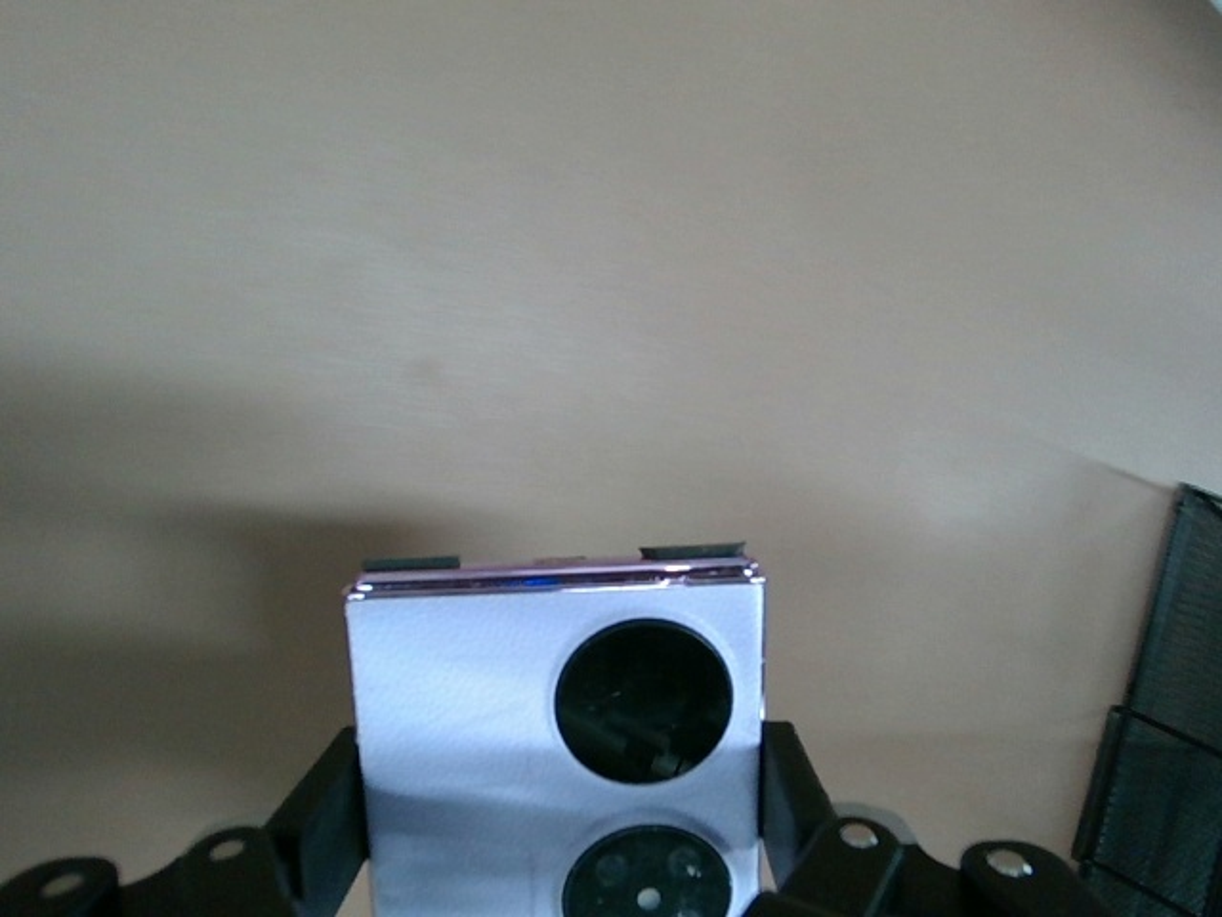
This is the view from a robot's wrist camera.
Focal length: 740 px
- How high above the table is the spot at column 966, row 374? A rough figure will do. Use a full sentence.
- Relative to the table, the height of the spot at column 966, row 374 is 0.00 metres.
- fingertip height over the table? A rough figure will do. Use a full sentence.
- The fingertips are 0.08 metres off the table.
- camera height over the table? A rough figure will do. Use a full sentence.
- The lens's height over the table is 0.22 metres.
